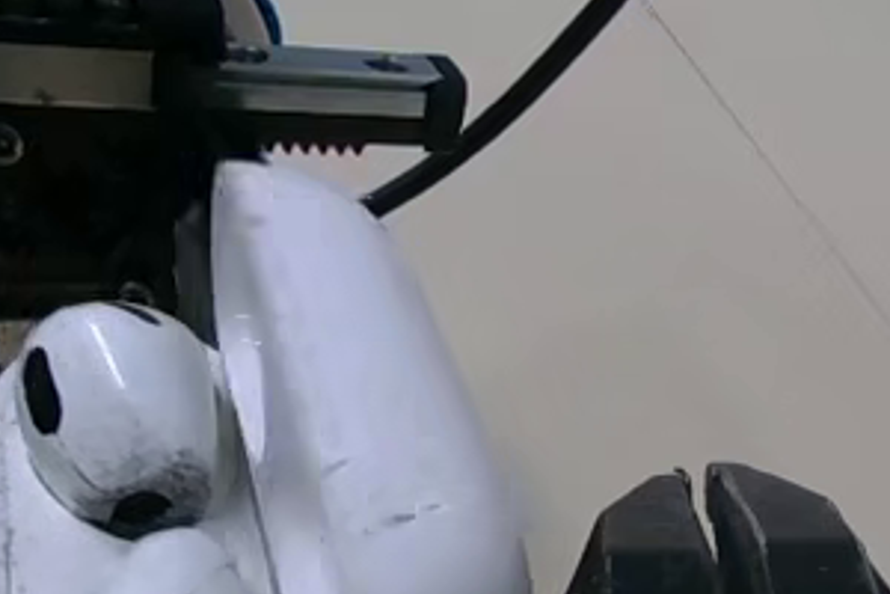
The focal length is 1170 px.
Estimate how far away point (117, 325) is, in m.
0.076
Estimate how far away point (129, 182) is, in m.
0.145
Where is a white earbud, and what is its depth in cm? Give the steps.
Pixel: (120, 417)
Edge pixels: (29, 443), (215, 393)
Size in the image = √((215 − 29)² + (443 − 393)²) = 193 px
Actual size ≈ 1.2 cm
Distance from the camera = focal length × actual size / size in the image = 1170 × 1.2 / 193 = 7.3 cm
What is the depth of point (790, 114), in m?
0.441
